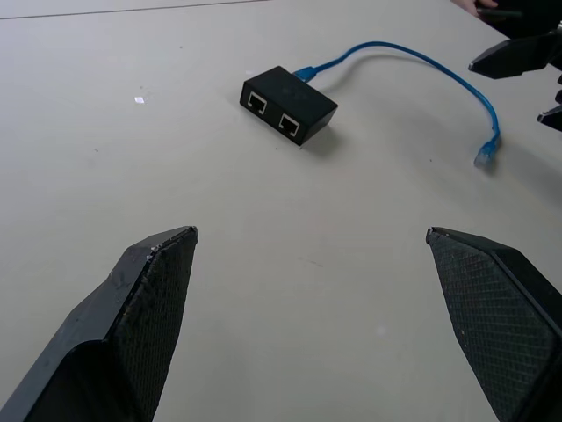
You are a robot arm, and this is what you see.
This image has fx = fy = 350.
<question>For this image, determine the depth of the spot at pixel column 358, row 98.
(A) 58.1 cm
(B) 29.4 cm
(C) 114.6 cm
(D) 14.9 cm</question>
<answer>B</answer>
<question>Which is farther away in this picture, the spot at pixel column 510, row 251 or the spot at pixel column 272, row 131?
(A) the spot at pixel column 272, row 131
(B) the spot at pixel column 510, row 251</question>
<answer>A</answer>
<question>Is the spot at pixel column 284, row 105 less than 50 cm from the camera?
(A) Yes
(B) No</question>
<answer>A</answer>
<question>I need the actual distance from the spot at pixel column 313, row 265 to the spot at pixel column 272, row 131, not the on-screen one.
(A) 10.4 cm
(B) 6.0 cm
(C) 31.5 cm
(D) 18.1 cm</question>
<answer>A</answer>
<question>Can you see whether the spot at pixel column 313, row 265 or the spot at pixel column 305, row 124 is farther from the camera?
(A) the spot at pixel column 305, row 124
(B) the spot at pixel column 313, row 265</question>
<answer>A</answer>
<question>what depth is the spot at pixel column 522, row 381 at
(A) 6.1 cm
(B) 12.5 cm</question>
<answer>A</answer>
